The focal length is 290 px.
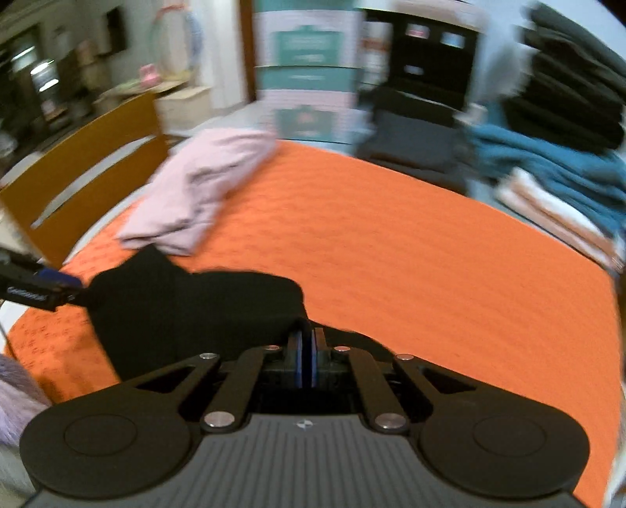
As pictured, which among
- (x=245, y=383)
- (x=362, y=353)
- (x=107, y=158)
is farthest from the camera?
(x=107, y=158)

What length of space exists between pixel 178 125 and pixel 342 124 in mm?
2522

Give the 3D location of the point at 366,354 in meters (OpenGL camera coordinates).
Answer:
(0.019, -0.030, -0.092)

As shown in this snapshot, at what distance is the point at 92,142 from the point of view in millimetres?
447

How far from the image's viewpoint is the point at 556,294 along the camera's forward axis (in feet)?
0.947

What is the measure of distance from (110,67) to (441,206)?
4.342 m

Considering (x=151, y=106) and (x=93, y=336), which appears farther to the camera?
(x=151, y=106)

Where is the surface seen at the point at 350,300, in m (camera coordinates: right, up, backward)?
(0.043, -0.036, -0.296)

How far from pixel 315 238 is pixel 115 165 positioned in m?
0.506

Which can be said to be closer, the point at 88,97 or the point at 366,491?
the point at 366,491

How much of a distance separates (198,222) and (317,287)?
0.169 meters

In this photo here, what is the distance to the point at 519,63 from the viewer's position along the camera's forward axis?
43.4 centimetres

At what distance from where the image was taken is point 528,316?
0.273m

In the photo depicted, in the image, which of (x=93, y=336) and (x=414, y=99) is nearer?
(x=93, y=336)

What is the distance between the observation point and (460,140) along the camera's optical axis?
44.0cm

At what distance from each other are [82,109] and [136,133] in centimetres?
422.7

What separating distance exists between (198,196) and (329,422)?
0.360 metres

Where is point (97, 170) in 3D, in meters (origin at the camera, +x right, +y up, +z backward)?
(-0.462, 0.207, -0.489)

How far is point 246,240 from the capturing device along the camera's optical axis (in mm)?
350

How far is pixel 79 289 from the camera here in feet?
0.682

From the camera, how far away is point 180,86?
235.1cm

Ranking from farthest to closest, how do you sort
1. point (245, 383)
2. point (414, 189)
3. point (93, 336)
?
point (414, 189), point (93, 336), point (245, 383)

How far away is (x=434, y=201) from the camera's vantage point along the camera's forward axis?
1.312 feet
